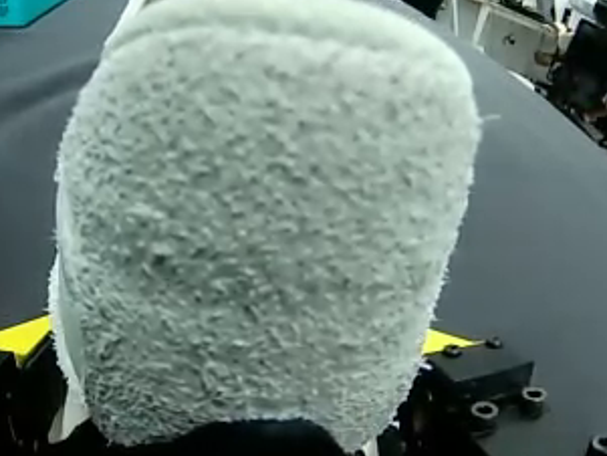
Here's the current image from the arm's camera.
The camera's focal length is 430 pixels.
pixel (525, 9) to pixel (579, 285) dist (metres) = 3.355
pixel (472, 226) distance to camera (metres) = 0.231
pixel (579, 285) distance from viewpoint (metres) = 0.213
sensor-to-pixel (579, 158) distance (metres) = 0.381
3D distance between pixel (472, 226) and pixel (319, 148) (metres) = 0.206
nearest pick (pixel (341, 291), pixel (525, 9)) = pixel (341, 291)
